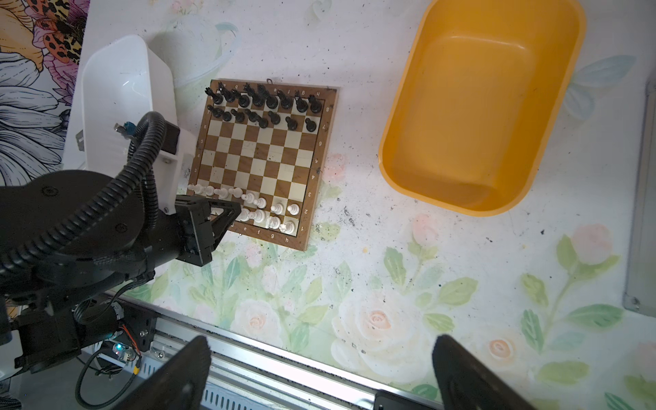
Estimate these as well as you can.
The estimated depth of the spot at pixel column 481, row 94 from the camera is 31.2 cm.
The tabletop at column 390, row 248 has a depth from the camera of 33.4 cm.
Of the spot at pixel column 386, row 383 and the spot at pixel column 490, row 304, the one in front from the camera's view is the spot at pixel column 490, row 304.
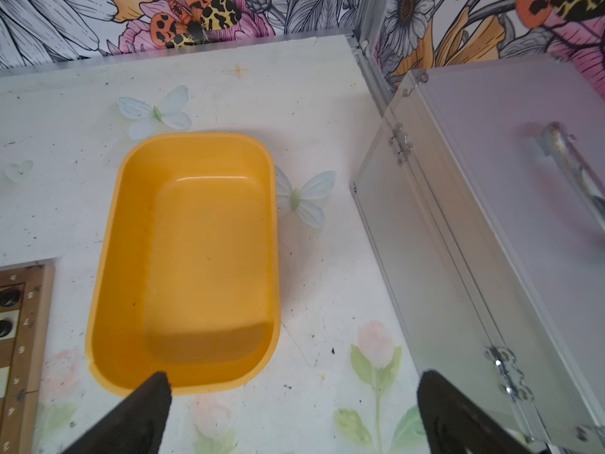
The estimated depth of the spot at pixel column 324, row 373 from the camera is 26.6 cm.
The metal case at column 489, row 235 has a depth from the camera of 16.7 cm.
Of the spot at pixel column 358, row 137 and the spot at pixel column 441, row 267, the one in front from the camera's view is the spot at pixel column 441, row 267.
